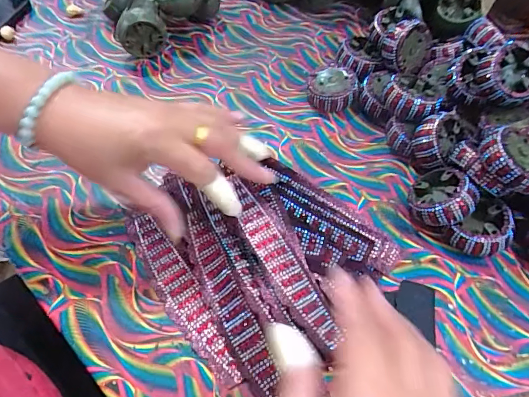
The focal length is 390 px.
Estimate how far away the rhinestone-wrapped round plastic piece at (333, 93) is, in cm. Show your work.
Edges: (307, 89), (358, 89)
Real size ~ 5.5 cm
Apparent size = 358 - 307 = 51 px
Depth = focal length * real size / apparent size = 390 * 5.5 / 51 = 42.1 cm
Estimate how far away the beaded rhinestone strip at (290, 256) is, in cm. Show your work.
Edges: (241, 180), (315, 347)
Real size ~ 13.9 cm
Apparent size = sqrt((315 - 241)**2 + (347 - 180)**2) = 183 px
Depth = focal length * real size / apparent size = 390 * 13.9 / 183 = 29.6 cm
